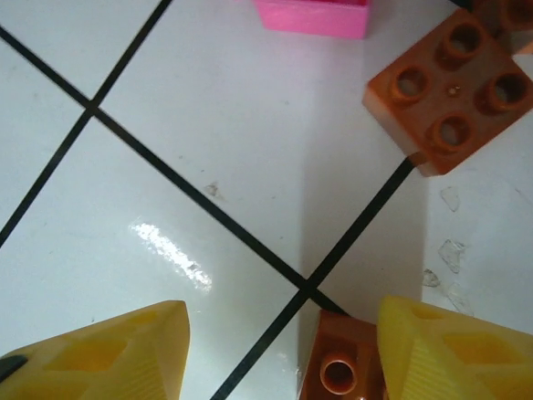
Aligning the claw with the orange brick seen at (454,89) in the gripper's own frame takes 4 cm to the right and 5 cm up.
